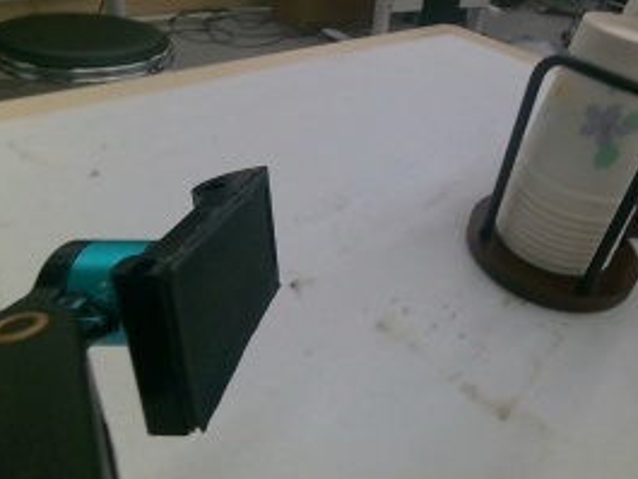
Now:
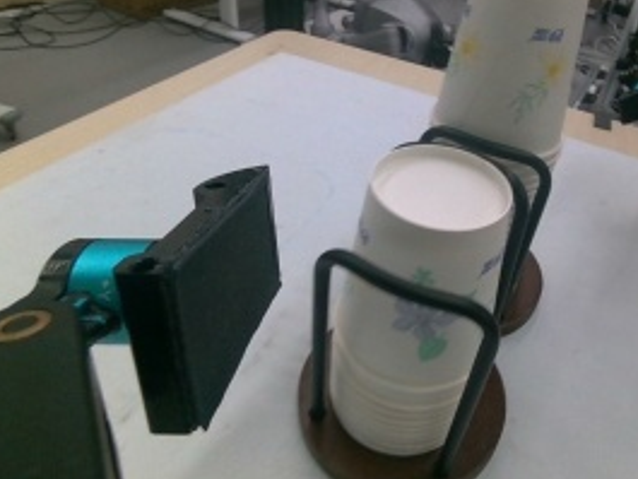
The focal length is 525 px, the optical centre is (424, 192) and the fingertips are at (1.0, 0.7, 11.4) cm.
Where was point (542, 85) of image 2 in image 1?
out of view
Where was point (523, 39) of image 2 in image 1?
out of view
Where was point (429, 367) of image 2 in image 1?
[599, 176]
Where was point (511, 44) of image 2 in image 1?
out of view
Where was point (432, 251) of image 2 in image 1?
[630, 61]
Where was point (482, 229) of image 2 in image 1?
out of view
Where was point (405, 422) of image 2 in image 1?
[566, 231]
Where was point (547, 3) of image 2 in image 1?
out of view
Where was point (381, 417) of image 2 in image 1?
[546, 224]
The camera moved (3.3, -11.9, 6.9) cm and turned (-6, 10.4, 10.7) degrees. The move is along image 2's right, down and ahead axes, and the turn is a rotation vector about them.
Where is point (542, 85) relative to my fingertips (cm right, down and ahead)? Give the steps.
Match in image 1: out of view, so can't triangulate
Estimated depth ~ 24.0 cm
Right of the camera = (x - centre x) * depth / focal length = (542 - 424) * 24.0 / 525 = 5.4 cm
Down from the camera = (y - centre y) * depth / focal length = (85 - 192) * 24.0 / 525 = -4.9 cm
Offset = (right, down, depth) - fingertips = (5.4, -4.9, 24.0) - (1.0, 0.7, 11.4) = (4.4, -5.6, 12.6) cm
Between the fingers? no
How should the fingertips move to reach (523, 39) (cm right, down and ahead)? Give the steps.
Match in image 1: out of view, so can't triangulate
Estimated depth ~ 22.9 cm
Right of the camera = (x - centre x) * depth / focal length = (523 - 424) * 22.9 / 525 = 4.3 cm
Down from the camera = (y - centre y) * depth / focal length = (39 - 192) * 22.9 / 525 = -6.7 cm
Offset = (right, down, depth) - fingertips = (4.3, -6.7, 22.9) - (1.0, 0.7, 11.4) = (3.3, -7.4, 11.5) cm
Between the fingers? no
